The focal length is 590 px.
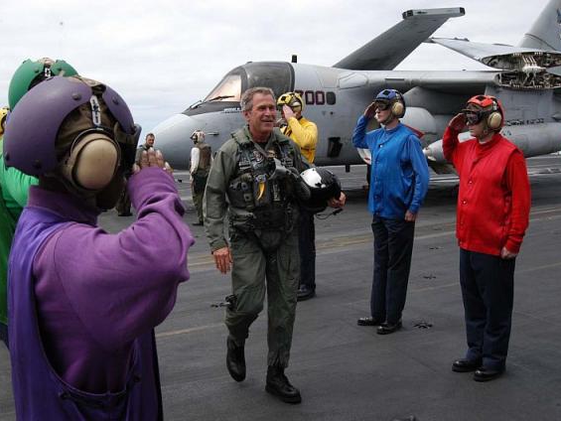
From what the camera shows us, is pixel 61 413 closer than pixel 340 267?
Yes

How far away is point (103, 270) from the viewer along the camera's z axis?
121 centimetres

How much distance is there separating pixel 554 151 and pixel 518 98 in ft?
5.94

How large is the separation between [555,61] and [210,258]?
33.2 feet

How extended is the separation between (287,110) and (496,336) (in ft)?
9.70

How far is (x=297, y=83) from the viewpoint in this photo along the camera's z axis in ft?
42.5

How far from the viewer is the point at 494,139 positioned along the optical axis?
13.8 ft

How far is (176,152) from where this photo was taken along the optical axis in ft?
40.6

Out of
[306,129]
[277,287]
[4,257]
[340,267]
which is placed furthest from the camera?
[340,267]

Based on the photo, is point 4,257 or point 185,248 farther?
point 4,257

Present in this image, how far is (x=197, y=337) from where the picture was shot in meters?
5.20

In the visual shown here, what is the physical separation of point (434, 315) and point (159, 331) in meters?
2.62

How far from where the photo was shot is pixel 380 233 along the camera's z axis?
208 inches

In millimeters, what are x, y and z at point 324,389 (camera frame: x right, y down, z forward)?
(305, 1252, 4092)

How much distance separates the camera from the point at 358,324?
17.7 feet

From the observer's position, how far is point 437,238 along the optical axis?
9528 millimetres

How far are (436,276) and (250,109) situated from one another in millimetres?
4061

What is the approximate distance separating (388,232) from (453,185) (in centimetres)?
1362

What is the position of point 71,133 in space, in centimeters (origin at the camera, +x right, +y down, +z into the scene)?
(-49, -18, 137)

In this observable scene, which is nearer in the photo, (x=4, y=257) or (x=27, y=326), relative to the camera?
(x=27, y=326)

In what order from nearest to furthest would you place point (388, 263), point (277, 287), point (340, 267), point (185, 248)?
point (185, 248) → point (277, 287) → point (388, 263) → point (340, 267)

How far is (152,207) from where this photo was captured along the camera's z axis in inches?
52.1

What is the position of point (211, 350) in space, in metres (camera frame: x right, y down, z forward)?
(-0.57, 1.16, 4.86)
